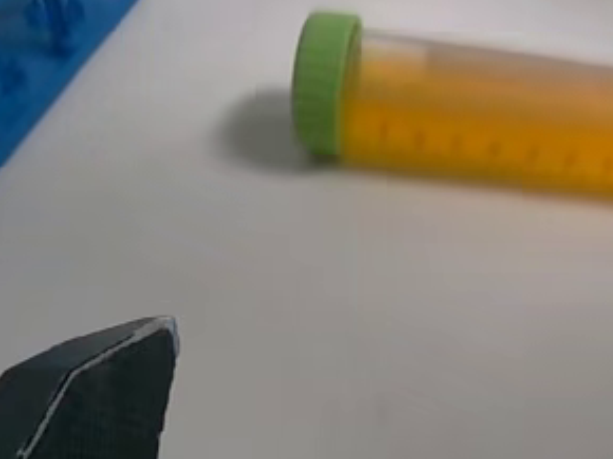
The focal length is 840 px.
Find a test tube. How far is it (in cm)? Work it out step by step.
Position in the image: (383, 100)
Edges: (525, 186), (549, 57)
Size in the image = √((549 − 525)² + (186 − 57)²) = 131 px
True size ≈ 3.1 cm
Depth = focal length × true size / size in the image = 840 × 3.1 / 131 = 19.9 cm
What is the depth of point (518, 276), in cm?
18.1
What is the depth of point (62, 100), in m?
0.221
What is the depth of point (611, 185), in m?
0.196
